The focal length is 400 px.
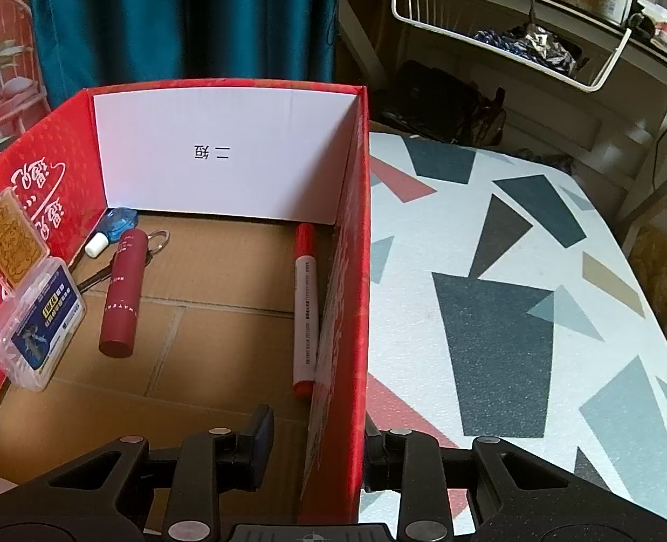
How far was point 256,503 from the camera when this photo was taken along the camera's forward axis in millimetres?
176

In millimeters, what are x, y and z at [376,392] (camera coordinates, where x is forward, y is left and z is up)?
(247, -28, -76)

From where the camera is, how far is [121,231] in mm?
310

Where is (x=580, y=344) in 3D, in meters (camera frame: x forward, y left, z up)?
(0.295, -0.213, -0.056)

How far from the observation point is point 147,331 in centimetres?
25.3

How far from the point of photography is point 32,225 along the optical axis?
0.219 metres

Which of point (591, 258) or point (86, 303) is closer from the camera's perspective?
point (86, 303)

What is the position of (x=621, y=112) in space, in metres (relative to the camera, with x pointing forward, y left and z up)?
(0.833, -0.786, 0.458)

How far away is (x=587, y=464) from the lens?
21.5cm

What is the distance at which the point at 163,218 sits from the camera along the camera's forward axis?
1.107ft

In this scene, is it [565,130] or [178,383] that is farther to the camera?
[565,130]

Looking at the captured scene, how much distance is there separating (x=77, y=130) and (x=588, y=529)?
36.9cm

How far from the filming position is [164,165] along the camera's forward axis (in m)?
0.309

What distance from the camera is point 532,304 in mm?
323

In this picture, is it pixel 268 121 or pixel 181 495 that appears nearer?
pixel 181 495

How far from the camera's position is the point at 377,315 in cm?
29.6

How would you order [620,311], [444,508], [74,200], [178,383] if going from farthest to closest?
1. [620,311]
2. [74,200]
3. [178,383]
4. [444,508]

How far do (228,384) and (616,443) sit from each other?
0.933ft

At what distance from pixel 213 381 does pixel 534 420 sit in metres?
0.215

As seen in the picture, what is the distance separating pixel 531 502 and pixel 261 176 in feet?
0.972

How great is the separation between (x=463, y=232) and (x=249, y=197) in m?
0.206

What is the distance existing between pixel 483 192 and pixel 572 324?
200 millimetres

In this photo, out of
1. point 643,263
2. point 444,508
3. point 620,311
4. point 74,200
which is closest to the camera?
point 444,508
